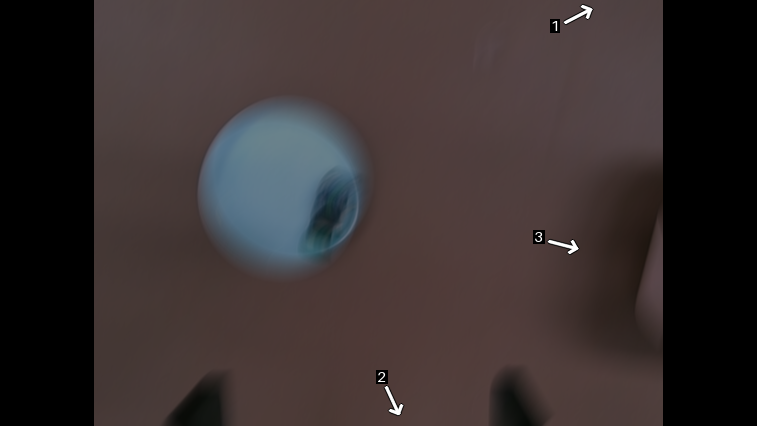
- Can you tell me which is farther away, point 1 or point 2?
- Point 2
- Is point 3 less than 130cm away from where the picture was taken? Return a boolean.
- True
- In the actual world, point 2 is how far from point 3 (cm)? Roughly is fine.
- 31cm
